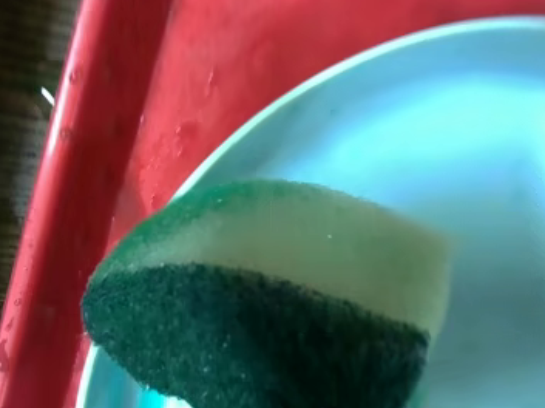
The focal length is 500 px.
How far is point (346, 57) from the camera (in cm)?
11.5
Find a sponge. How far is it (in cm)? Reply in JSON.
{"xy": [269, 292], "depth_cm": 6.8}
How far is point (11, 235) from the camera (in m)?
0.112
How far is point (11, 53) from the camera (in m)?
0.105
